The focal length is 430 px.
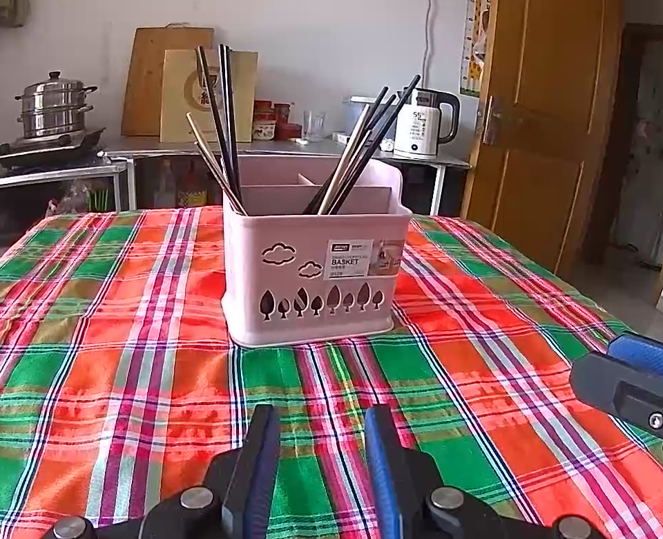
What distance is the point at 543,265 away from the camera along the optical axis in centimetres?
179.3

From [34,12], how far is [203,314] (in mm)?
1709

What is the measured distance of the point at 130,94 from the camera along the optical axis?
1.390m

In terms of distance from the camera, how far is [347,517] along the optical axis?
0.199m

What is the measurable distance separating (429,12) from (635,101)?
2214mm

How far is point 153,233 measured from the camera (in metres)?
0.552

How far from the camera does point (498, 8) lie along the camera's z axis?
119.7cm

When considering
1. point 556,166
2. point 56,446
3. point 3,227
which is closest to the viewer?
point 56,446

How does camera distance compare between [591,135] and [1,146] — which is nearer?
[1,146]

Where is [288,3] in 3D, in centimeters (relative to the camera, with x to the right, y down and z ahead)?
(-16.5, -106.3, 144.8)

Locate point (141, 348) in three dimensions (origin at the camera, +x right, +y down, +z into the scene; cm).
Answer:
(-15.2, 6.1, 31.0)

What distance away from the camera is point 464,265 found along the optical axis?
552 millimetres

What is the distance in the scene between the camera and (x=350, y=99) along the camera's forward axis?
4.888ft

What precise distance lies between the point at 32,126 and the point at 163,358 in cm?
128.5

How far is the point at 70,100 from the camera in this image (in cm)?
112.7

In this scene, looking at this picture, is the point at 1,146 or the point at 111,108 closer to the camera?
the point at 1,146

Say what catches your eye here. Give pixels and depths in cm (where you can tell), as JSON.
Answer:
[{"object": "white kettle", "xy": [425, 124], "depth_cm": 131.0}, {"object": "plaid tablecloth", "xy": [68, 376], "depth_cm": 26.7}, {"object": "wooden door", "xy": [544, 86], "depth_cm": 139.3}, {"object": "steamer pot", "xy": [54, 107], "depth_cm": 109.7}, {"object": "pink utensil basket", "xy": [314, 265], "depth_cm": 33.2}, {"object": "counter", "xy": [308, 147]}]

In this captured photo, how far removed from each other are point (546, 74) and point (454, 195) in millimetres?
639
